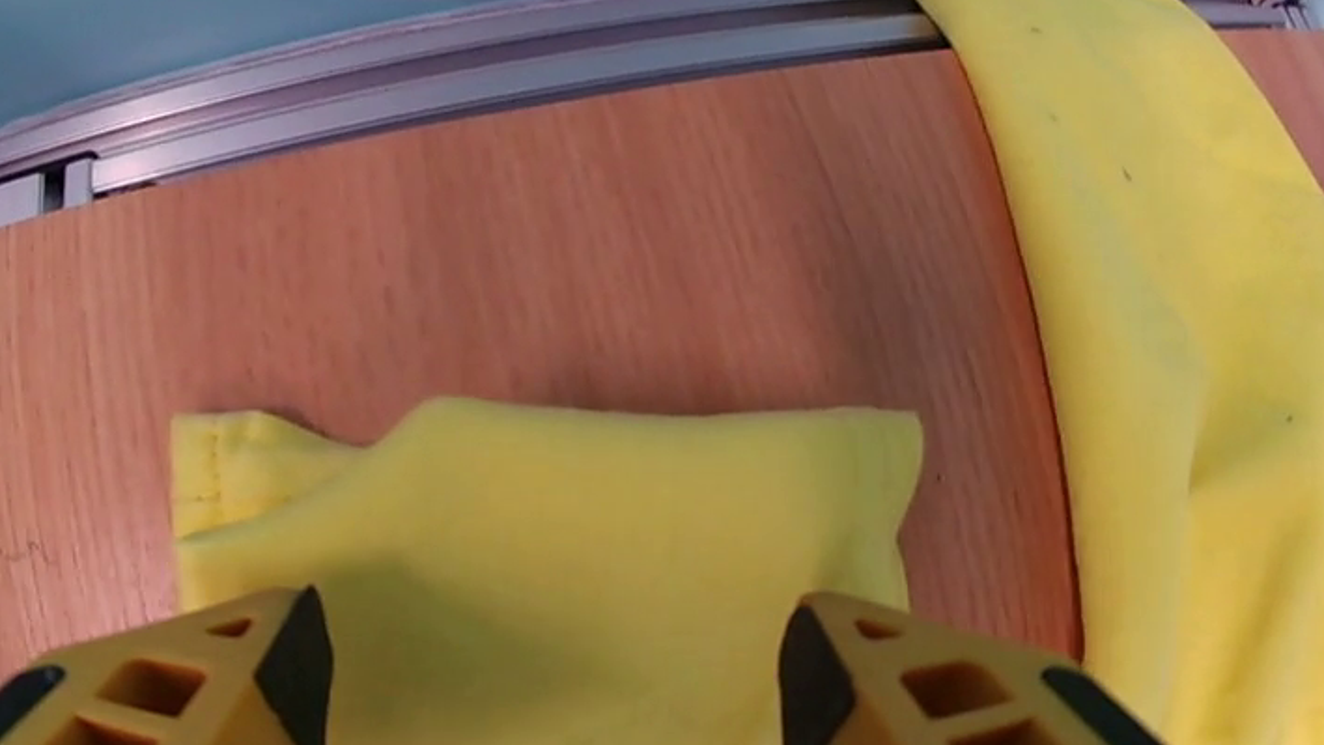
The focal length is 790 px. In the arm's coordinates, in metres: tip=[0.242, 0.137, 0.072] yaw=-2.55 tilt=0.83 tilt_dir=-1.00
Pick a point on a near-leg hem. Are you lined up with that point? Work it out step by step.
Near-leg hem: at (611, 505)
Spot straight below the gripper: (571, 619)
Error right in the image: about 0.006 m
Error up in the image: about 0.019 m
Image right, in the arm's axes = (cos(yaw), sin(yaw)) = (cos(-2.55), sin(-2.55)) = (-0.830, -0.558)
Image up, in the arm's axes = (-sin(yaw), cos(yaw)) = (0.558, -0.830)
Move = error right * image right + error up * image up = 0.006 * (-0.830, -0.558) + 0.019 * (0.558, -0.830) = (0.006, -0.019) m
Target = tip + move = (0.242, 0.137) + (0.006, -0.019) = (0.248, 0.118) m
Length of the move = sqrt(0.006^2 + (-0.019)^2) = 0.01992 m
Lined up (within 0.02 m)? 0.01992 < 0.02, so yes
